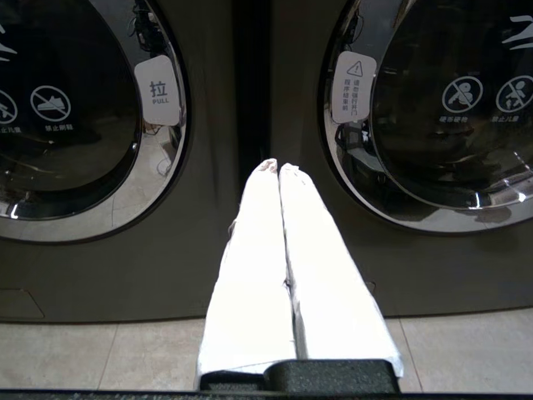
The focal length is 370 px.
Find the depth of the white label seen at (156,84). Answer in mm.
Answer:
About 508 mm from the camera.
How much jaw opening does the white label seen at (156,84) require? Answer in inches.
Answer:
Looks like 2.0 in.
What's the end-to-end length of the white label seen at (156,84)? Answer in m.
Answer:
It's about 0.094 m long.
